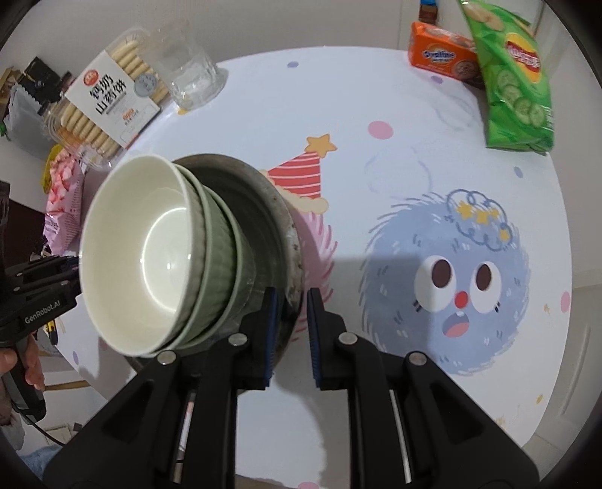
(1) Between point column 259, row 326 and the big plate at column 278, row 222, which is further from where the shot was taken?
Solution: the big plate at column 278, row 222
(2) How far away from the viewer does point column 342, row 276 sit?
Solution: 7.0 inches
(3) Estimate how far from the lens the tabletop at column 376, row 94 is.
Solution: 8.4 inches
